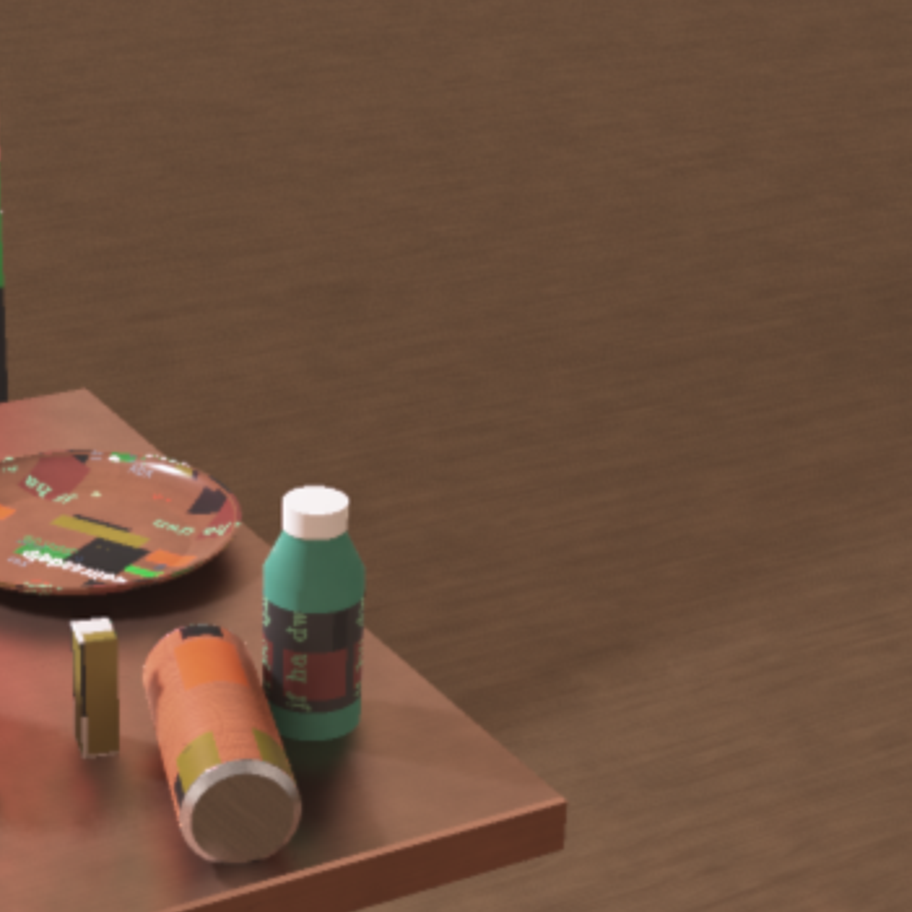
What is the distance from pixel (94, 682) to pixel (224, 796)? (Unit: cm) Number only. 11.3
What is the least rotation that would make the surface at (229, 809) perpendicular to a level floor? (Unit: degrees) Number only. 0
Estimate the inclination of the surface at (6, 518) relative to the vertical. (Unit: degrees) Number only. 89
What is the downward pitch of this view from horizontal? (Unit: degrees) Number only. 24
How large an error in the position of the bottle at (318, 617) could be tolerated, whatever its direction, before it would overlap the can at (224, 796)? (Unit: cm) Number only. 0.4
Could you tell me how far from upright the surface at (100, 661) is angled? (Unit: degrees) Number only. 0
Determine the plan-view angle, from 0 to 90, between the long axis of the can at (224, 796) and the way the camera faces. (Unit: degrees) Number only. 15
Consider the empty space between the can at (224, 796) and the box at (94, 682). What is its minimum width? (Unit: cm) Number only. 1.4
